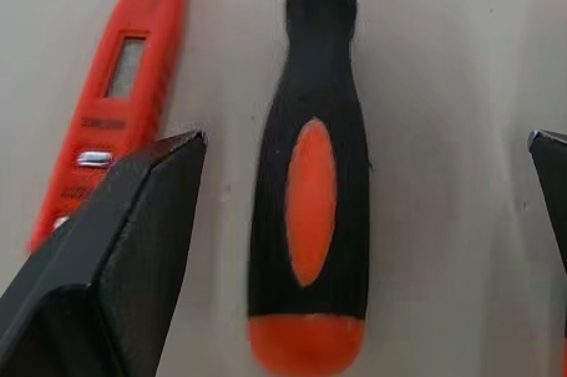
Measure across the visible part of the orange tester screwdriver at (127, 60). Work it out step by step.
Real span ≈ 1.7 cm
Opposite edges: (97, 50), (170, 76)
Span in the image = √((170 - 97)² + (76 - 50)²) = 77 px
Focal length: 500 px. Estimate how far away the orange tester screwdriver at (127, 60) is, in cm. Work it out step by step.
Distance = focal length · real span / span in the image = 500 · 1.7 / 77 = 11.0 cm
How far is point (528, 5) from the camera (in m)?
0.132
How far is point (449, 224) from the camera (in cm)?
10.8
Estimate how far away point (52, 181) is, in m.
0.097
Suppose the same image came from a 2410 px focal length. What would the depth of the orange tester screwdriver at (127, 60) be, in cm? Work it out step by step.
Distance = focal length · real span / span in the image = 2410 · 1.7 / 77 = 53.2 cm
